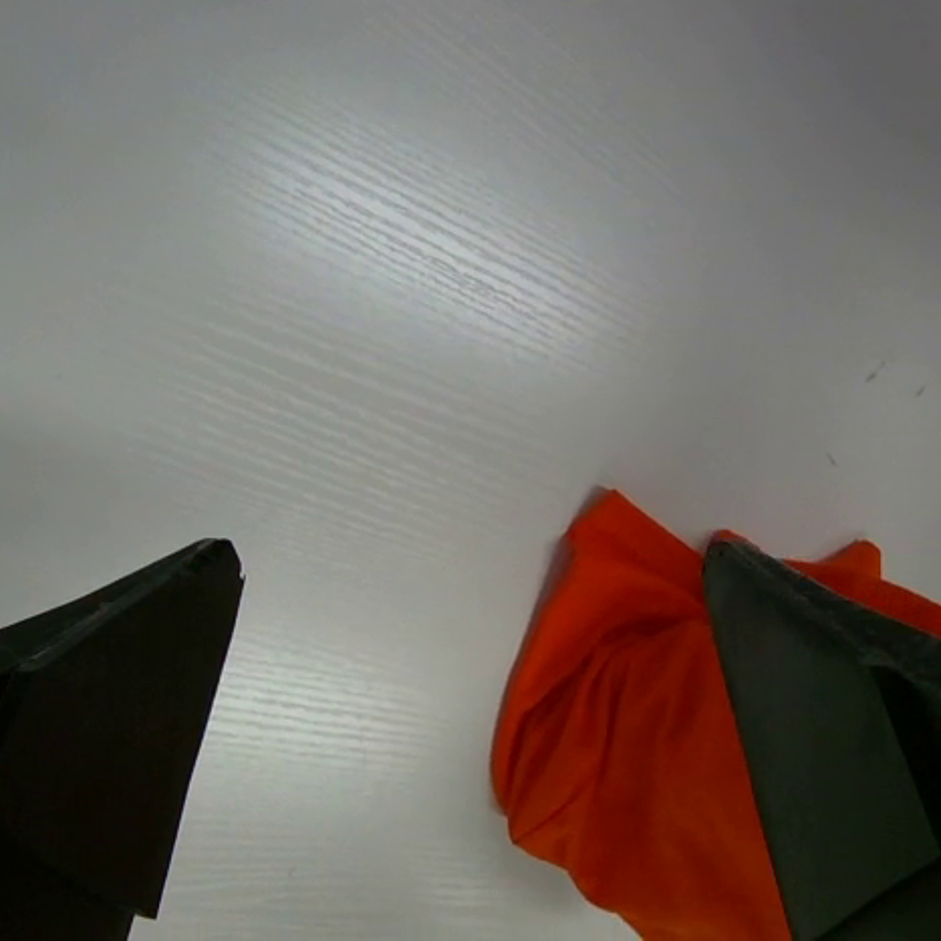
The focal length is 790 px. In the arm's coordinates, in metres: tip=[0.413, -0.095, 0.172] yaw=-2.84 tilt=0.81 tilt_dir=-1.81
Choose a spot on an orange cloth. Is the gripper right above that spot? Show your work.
Orange cloth: at (621, 774)
Where the gripper would land: (274, 432)
Gap right in the image ≈ 0.137 m
Gap up in the image ≈ -0.165 m
Image right, in the arm's axes = (cos(yaw), sin(yaw)) = (cos(-2.84), sin(-2.84)) = (-0.955, -0.297)
Image up, in the arm's axes = (-sin(yaw), cos(yaw)) = (0.297, -0.955)
Move = gap right · image right + gap up · image up = 0.137 · (-0.955, -0.297) + (-0.165) · (0.297, -0.955) = (-0.180, 0.117) m
Target = tip + move = (0.413, -0.095) + (-0.180, 0.117) = (0.233, 0.022) m
Distance to move = √((-0.180)² + 0.117²) = 0.215 m
Lined up (within 0.02 m)? 0.215 ≥ 0.02, so no
